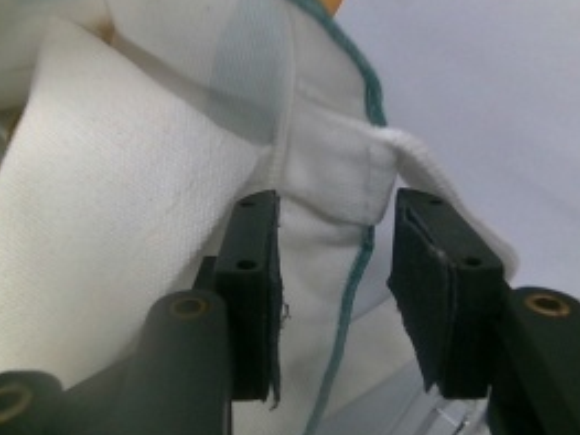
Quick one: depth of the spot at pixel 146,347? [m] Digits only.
0.065
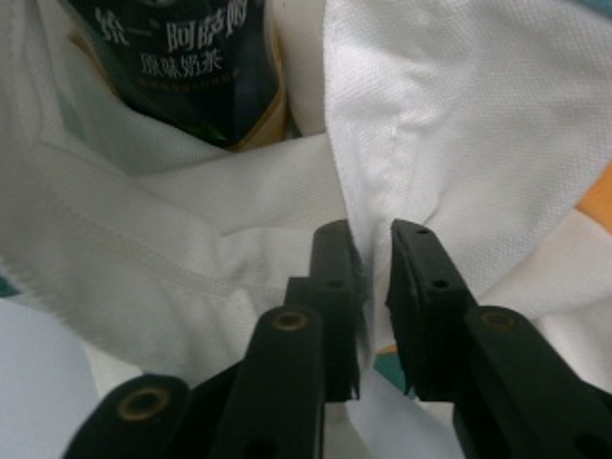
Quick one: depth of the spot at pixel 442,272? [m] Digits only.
0.079
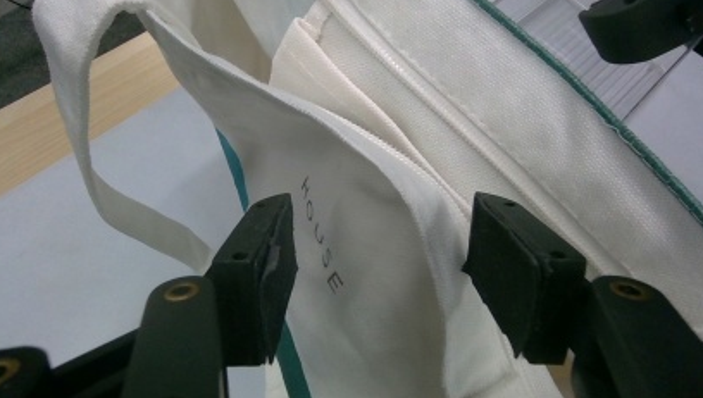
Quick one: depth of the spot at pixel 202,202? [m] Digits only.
0.330
